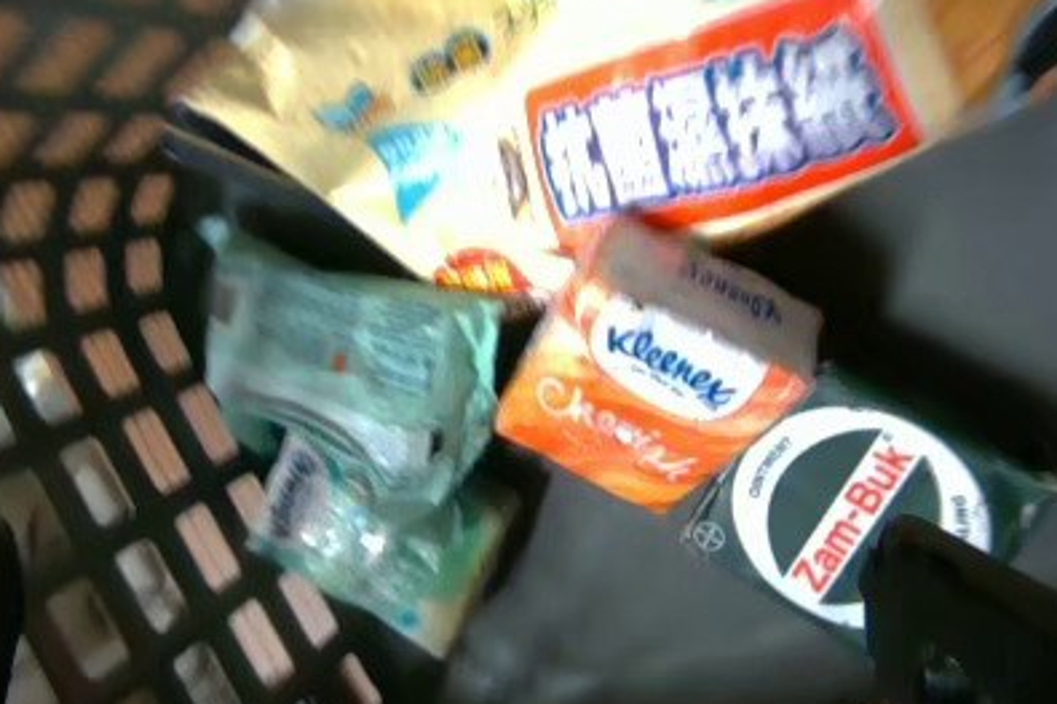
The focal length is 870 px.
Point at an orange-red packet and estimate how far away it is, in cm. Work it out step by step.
Position in the image: (673, 354)
Edge pixels: (549, 313), (765, 425)
Span in pixels = sqrt((765 - 549)**2 + (425 - 313)**2) = 243 px
Actual span ~ 5.3 cm
Distance from the camera = focal length * actual span / span in pixels = 870 * 5.3 / 243 = 19.0 cm
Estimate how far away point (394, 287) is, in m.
0.246
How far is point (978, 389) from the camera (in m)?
0.210
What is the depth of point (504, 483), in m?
0.273
